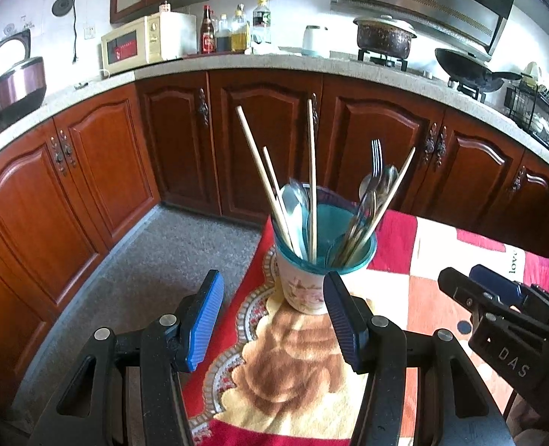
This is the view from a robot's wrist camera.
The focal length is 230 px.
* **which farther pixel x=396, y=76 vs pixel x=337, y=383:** pixel x=396, y=76
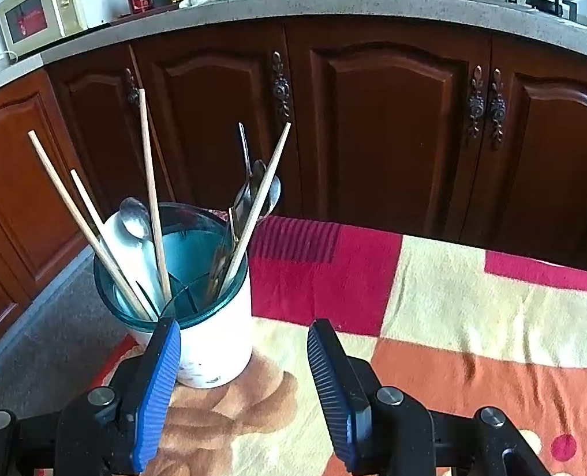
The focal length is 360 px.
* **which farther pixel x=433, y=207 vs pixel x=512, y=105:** pixel x=433, y=207
